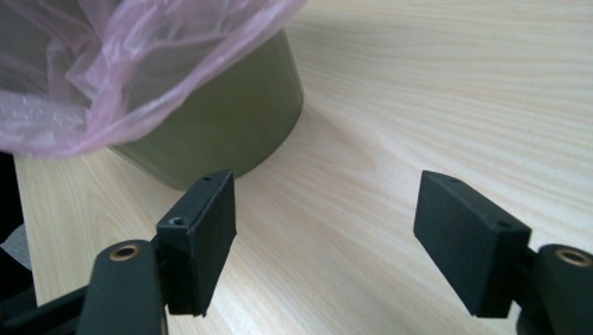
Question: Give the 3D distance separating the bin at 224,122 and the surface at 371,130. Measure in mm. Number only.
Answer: 105

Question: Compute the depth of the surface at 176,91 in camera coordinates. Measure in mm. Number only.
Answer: 174

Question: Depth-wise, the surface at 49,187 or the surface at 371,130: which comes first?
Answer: surface at 371,130

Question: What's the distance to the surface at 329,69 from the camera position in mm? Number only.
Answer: 286

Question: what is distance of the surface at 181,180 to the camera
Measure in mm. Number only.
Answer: 238

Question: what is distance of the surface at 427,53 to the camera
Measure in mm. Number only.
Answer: 252

